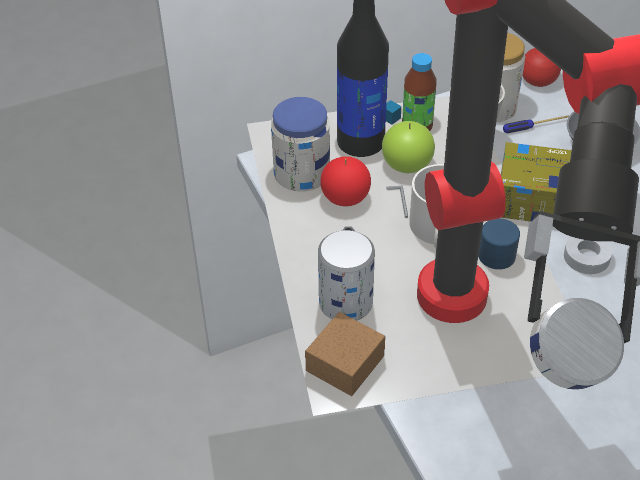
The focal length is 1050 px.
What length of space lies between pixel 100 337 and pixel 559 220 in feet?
5.728

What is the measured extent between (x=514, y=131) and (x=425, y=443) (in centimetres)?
60.1

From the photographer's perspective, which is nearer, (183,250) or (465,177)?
(465,177)

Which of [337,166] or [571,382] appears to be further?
[337,166]

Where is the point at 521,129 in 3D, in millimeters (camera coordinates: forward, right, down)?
(1668, 322, -176)

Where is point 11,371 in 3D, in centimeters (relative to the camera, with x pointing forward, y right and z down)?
(251.0, -74.1, 31.6)

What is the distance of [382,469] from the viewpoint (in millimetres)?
2315

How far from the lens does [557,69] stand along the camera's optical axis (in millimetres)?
1714

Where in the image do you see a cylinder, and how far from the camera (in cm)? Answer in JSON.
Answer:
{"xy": [499, 243], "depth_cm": 143.7}

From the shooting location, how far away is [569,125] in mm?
1639

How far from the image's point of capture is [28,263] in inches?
108.21

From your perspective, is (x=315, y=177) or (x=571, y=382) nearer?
(x=571, y=382)

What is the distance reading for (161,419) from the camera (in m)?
2.412

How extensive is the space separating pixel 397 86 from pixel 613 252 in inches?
31.51

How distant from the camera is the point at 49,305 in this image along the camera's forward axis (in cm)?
264.9

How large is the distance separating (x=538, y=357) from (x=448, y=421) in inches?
12.81

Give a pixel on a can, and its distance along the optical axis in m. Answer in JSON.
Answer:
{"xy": [346, 274], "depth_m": 1.335}

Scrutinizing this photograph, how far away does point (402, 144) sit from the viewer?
1.558 meters

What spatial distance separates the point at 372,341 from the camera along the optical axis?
133.3cm
